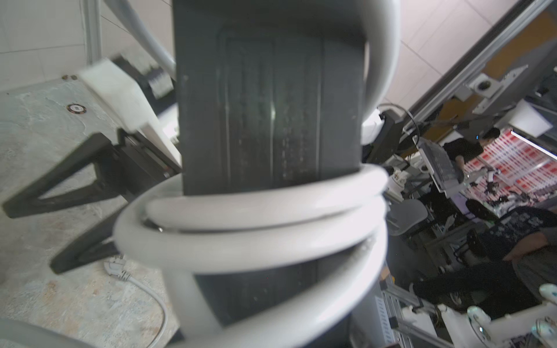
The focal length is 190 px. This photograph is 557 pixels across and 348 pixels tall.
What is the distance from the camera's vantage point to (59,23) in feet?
1.77

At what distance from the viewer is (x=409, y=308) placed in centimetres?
67.2

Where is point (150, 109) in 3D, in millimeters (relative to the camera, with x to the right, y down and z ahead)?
(-86, -49, 140)

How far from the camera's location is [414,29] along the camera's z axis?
1.810 ft

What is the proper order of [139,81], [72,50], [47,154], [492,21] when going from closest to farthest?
[139,81], [47,154], [492,21], [72,50]

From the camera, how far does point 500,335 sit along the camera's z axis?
1.972 ft

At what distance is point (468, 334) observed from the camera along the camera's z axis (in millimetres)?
642

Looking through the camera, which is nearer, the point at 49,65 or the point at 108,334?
the point at 108,334

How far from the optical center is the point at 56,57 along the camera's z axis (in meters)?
0.57

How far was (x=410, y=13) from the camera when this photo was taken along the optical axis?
0.53 meters

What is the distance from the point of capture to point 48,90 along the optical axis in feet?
1.82

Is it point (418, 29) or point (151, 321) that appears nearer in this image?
point (151, 321)

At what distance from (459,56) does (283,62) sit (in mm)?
826

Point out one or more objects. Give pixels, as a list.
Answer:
- white cord [256,216]

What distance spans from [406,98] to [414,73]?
7.1cm

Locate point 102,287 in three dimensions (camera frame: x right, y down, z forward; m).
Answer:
(-0.303, 0.176, 0.350)

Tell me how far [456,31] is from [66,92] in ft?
3.74

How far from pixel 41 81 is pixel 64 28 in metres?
0.16
